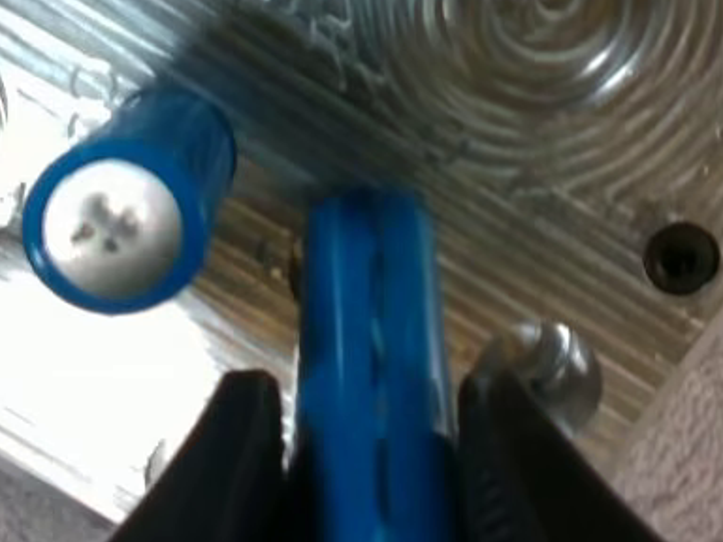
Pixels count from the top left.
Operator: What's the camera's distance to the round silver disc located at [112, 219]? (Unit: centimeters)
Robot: 11.4
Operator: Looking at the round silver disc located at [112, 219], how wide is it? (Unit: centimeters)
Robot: 1.4
